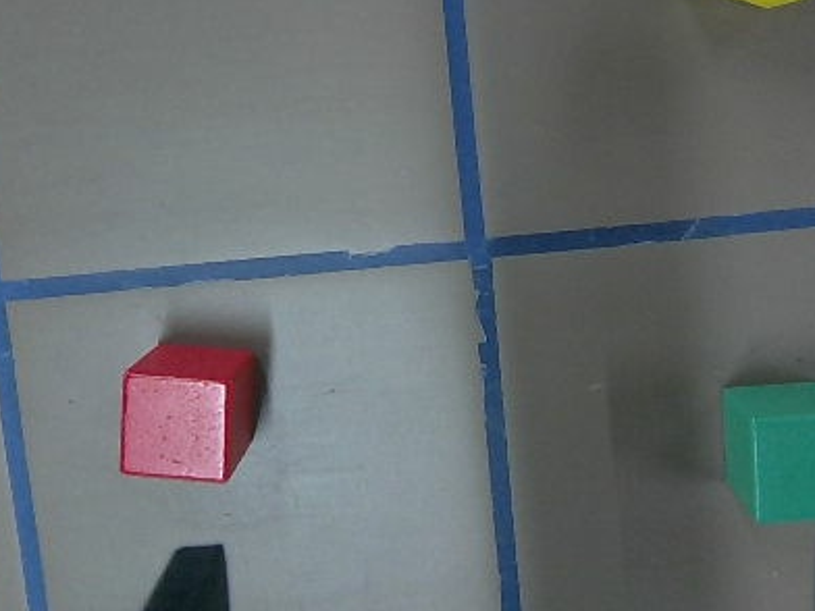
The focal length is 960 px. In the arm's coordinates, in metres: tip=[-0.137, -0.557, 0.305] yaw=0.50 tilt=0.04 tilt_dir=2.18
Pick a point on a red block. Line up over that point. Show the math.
Red block: pixel (192, 397)
Going straight down, the gripper lands at: (474, 289)
Gap right in the image: about -0.125 m
Gap up in the image: about -0.038 m
Image right, in the arm's axes = (cos(yaw), sin(yaw)) = (cos(0.50), sin(0.50)) = (0.878, 0.479)
Image up, in the arm's axes = (-sin(yaw), cos(yaw)) = (-0.479, 0.878)
Move = gap right * image right + gap up * image up = -0.125 * (0.878, 0.479) + (-0.038) * (-0.479, 0.878) = (-0.092, -0.093) m
New position = tip + move = (-0.137, -0.557) + (-0.092, -0.093) = (-0.229, -0.650) m
Length of the move = sqrt((-0.092)^2 + (-0.093)^2) = 0.131 m
Already lined up (within 0.02 m)? 0.131 >= 0.02, so no
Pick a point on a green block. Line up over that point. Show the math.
Green block: pixel (793, 435)
Going straight down, the gripper lands at: (474, 289)
Gap right in the image: about 0.138 m
Gap up in the image: about -0.061 m
Image right, in the arm's axes = (cos(yaw), sin(yaw)) = (cos(0.50), sin(0.50)) = (0.878, 0.479)
Image up, in the arm's axes = (-sin(yaw), cos(yaw)) = (-0.479, 0.878)
Move = gap right * image right + gap up * image up = 0.138 * (0.878, 0.479) + (-0.061) * (-0.479, 0.878) = (0.150, 0.013) m
New position = tip + move = (-0.137, -0.557) + (0.150, 0.013) = (0.013, -0.544) m
Length of the move = sqrt(0.150^2 + 0.013^2) = 0.151 m
Already lined up (within 0.02 m)? 0.151 >= 0.02, so no
